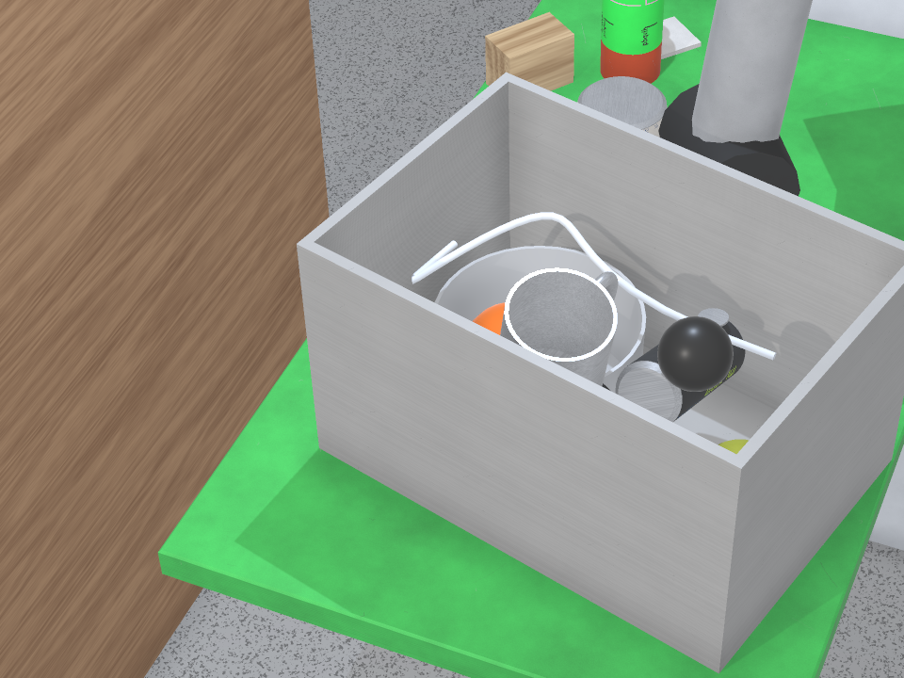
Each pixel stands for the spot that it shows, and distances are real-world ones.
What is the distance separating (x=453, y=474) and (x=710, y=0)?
761 mm

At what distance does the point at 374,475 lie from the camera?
155.6 cm

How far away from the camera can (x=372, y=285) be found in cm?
140.4

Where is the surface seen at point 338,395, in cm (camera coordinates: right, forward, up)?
(-8.8, 152.0, -4.4)

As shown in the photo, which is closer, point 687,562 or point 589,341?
point 687,562

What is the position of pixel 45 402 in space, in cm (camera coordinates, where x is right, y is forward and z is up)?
(-40.8, 195.8, -6.4)

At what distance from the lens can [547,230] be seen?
64.88 inches

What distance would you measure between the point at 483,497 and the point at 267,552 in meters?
0.176

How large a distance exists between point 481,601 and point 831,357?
329 mm

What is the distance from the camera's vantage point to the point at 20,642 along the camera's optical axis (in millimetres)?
2040

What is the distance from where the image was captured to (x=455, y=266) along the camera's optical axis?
1.627 metres

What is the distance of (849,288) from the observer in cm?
146.5

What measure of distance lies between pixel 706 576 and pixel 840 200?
0.557 m

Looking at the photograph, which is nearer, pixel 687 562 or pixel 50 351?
pixel 687 562

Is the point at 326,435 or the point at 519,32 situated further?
the point at 519,32

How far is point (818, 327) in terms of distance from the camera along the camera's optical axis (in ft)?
4.955

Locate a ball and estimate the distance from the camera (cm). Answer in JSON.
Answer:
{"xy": [695, 354], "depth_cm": 137.1}

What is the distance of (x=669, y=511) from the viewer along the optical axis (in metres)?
1.337
